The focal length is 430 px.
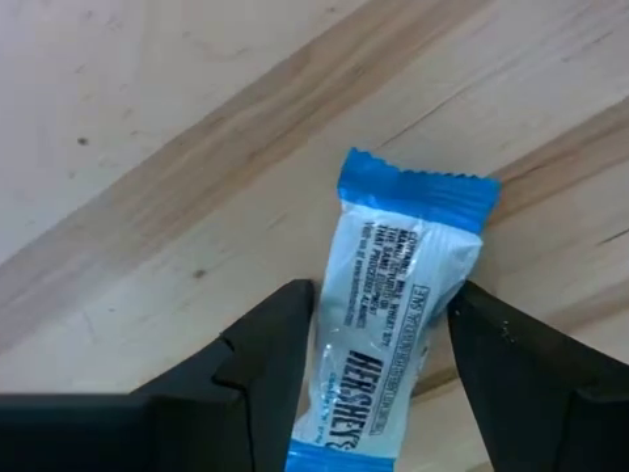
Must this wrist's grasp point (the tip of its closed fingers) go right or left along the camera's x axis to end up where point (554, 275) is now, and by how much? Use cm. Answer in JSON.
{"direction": "right", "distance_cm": 3.9}

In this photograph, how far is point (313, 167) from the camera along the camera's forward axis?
0.302 ft

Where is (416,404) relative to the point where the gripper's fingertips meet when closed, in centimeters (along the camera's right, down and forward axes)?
(1.0, 3.0, 1.2)

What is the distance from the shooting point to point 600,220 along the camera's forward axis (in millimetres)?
93

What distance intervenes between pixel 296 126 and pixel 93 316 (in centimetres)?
7.2

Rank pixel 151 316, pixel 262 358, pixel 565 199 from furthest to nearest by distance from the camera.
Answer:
1. pixel 151 316
2. pixel 565 199
3. pixel 262 358

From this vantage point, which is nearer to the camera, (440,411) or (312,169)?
(312,169)

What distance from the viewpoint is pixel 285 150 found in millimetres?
91

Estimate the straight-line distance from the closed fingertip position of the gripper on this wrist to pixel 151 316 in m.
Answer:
0.060

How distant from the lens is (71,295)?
0.110 metres

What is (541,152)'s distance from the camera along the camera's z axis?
87 millimetres

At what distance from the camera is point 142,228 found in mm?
101

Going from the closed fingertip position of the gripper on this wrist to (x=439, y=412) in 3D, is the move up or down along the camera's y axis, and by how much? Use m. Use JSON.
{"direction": "down", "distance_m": 0.033}

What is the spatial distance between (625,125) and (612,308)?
1.84 inches

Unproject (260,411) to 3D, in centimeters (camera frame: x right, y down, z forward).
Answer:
(-0.8, 2.7, 6.8)

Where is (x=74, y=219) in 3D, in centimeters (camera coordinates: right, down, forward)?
(-5.4, -0.4, 10.1)

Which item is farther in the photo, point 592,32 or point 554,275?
point 554,275

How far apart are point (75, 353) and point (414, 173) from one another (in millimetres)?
100

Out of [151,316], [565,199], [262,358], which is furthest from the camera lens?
[151,316]

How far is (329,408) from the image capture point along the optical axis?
4.07 inches

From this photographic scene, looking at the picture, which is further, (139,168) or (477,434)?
(477,434)

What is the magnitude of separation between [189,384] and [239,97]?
0.055m

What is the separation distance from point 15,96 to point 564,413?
0.114m

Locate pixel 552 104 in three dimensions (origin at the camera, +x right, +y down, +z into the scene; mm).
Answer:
(48, -27, 83)

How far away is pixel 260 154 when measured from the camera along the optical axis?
0.092 metres

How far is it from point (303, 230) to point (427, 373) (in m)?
0.054

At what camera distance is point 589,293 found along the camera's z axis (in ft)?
0.330
